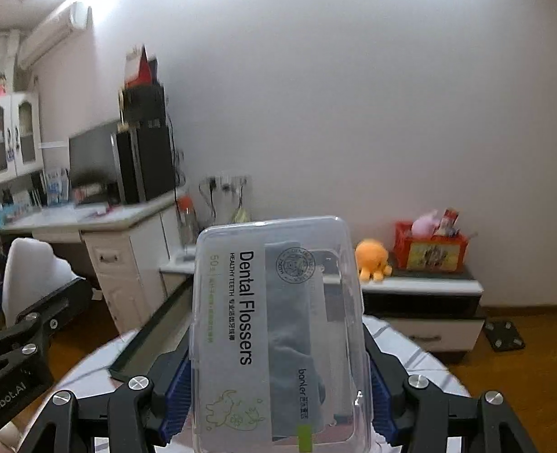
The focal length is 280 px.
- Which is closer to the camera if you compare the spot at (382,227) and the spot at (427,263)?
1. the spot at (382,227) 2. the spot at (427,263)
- 2
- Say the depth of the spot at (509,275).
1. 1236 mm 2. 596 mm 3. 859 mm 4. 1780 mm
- 1
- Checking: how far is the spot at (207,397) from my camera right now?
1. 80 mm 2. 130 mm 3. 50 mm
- 1
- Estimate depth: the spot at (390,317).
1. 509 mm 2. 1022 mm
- 2
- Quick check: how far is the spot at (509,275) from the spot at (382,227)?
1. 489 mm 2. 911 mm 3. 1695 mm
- 2
